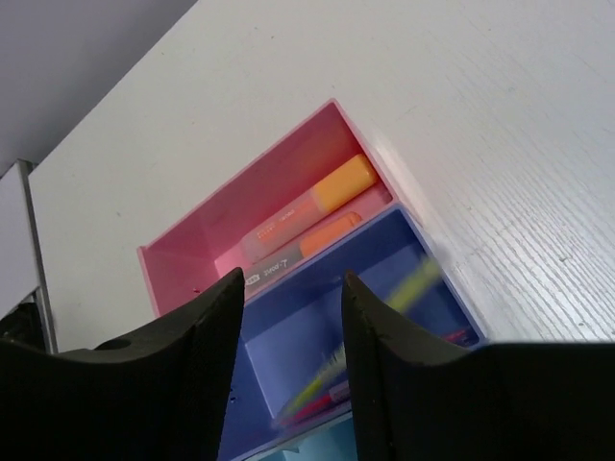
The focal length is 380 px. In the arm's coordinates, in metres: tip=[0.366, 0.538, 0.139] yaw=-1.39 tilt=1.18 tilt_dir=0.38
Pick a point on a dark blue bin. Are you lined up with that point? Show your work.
Dark blue bin: at (291, 327)
Spot straight below the gripper: (377, 299)
Error right in the picture ≈ -0.063 m
Error up in the picture ≈ -0.018 m
Picture right, in the arm's axes = (cos(yaw), sin(yaw)) = (cos(-1.39), sin(-1.39)) = (0.180, -0.984)
Picture up, in the arm's axes = (-sin(yaw), cos(yaw)) = (0.984, 0.180)
Move = error right * picture right + error up * picture up = -0.063 * (0.180, -0.984) + (-0.018) * (0.984, 0.180) = (-0.029, 0.059) m
Target = tip + move = (0.366, 0.538) + (-0.029, 0.059) = (0.337, 0.597) m
Distance to move = sqrt((-0.029)^2 + 0.059^2) = 0.066 m
Lined up (within 0.02 m)? 0.066 >= 0.02, so no
